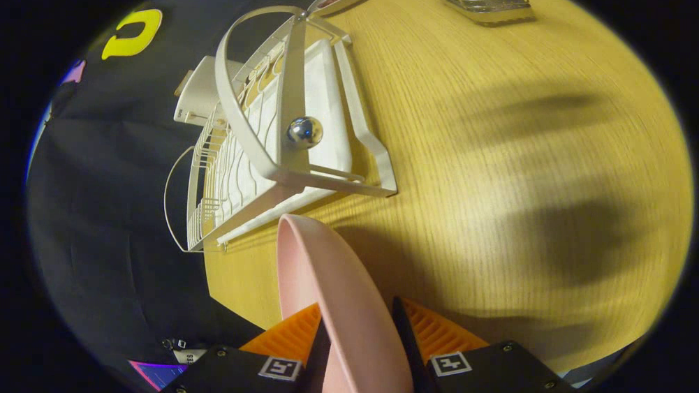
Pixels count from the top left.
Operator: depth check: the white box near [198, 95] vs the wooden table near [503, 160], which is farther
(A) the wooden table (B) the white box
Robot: (B) the white box
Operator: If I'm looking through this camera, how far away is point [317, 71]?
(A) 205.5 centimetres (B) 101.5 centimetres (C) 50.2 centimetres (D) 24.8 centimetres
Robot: (D) 24.8 centimetres
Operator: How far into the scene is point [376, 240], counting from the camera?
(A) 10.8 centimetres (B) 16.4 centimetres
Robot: (B) 16.4 centimetres
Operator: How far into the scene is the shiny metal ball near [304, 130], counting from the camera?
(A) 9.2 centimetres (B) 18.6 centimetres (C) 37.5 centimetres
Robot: (A) 9.2 centimetres
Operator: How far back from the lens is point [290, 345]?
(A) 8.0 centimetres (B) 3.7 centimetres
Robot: (A) 8.0 centimetres
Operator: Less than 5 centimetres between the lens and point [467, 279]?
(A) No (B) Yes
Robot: (A) No
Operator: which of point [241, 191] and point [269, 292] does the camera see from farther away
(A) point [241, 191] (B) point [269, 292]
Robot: (A) point [241, 191]
